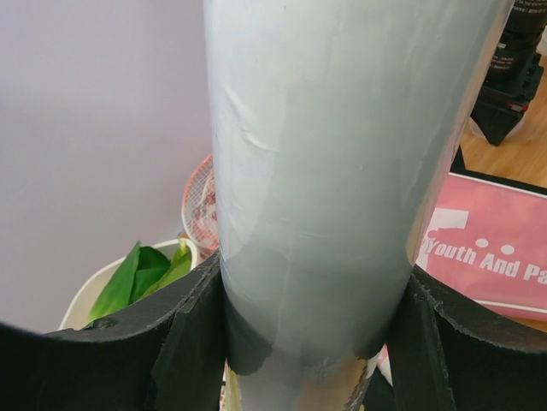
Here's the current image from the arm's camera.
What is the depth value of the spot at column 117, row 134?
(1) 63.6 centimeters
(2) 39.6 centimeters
(1) 63.6 centimeters

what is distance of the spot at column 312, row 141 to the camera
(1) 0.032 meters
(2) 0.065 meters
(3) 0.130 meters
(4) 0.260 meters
(2) 0.065 meters

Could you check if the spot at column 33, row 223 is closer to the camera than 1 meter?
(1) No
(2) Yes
(2) Yes

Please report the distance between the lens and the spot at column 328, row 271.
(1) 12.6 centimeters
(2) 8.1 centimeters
(2) 8.1 centimeters

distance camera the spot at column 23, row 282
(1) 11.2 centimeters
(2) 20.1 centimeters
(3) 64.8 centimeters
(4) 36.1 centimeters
(3) 64.8 centimeters

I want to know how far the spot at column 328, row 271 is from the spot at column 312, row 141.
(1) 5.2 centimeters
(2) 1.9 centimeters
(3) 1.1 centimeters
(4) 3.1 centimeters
(4) 3.1 centimeters

